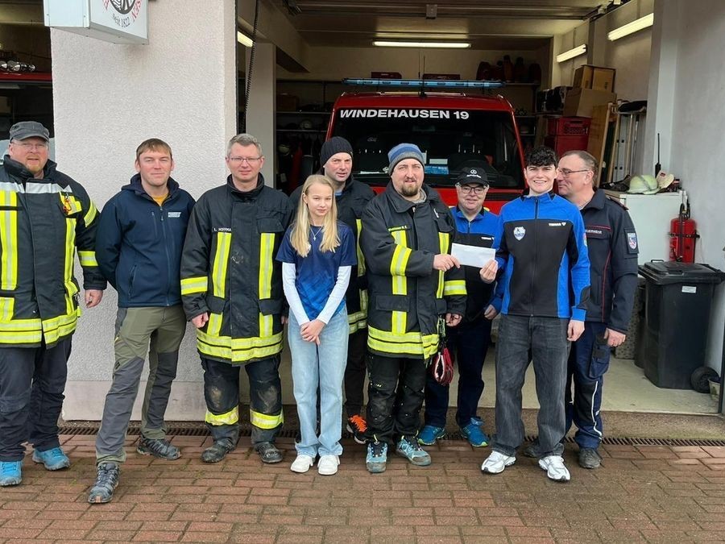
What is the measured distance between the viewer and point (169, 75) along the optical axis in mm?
5115

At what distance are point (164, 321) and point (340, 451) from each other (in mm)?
1299

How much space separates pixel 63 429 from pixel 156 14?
283 centimetres

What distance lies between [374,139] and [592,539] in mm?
4417

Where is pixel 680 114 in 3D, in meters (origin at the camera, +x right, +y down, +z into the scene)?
(3.08, -1.52, 7.47)

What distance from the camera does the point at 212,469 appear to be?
4.67m

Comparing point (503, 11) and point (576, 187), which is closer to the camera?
point (576, 187)

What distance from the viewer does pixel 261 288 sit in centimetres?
455

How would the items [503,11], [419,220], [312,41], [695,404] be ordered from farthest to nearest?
[312,41] > [503,11] > [695,404] > [419,220]

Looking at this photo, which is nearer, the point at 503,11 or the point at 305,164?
the point at 305,164

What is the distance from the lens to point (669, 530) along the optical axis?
392cm

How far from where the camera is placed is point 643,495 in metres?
4.34

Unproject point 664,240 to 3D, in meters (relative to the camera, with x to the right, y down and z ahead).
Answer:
(2.81, -0.29, 7.20)

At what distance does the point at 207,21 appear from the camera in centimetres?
507

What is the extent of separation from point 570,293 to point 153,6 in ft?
10.5

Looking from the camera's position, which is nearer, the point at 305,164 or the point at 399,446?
the point at 399,446

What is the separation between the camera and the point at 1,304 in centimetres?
424

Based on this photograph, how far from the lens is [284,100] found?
14801 mm

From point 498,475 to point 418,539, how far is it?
96cm

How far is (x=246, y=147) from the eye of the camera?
4430mm

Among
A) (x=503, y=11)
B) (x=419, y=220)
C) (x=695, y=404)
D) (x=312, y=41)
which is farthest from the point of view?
(x=312, y=41)

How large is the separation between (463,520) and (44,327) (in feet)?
8.18

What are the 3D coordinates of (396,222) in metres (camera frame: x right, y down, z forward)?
(0.20, -0.29, 4.45)
